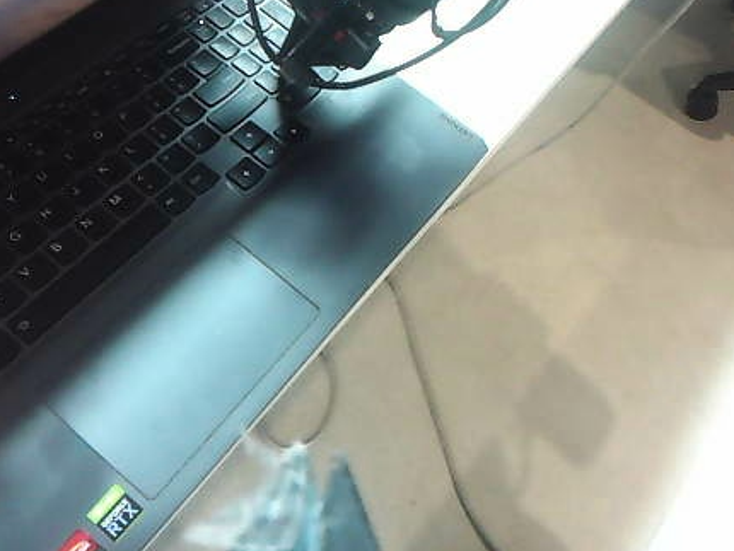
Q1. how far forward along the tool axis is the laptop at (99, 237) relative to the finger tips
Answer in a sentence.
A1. Looking down the gripper's axis, the fingertips are behind the laptop at (99, 237) by 27.5cm.

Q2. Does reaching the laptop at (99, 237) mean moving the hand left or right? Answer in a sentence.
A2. For alignment with the laptop at (99, 237), the direction of travel is left.

